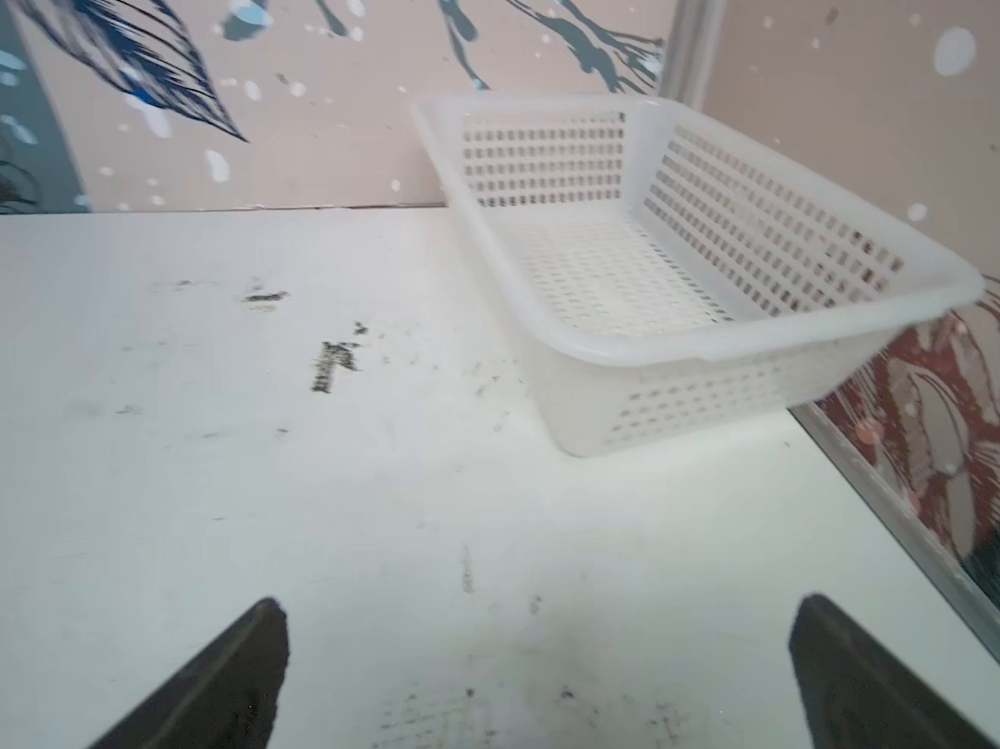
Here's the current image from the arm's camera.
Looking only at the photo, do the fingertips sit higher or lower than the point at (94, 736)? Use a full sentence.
The fingertips are higher in the photo.
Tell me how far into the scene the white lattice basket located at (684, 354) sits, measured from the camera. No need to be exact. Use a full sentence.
The image puts the white lattice basket located at (684, 354) at a depth of 20 cm.
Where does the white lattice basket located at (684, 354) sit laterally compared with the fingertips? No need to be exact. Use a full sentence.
The TCP must translate sideways to align with the white lattice basket located at (684, 354), by 6 cm right.
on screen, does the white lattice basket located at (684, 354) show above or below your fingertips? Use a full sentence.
The white lattice basket located at (684, 354) appears above the fingertips in the frame.
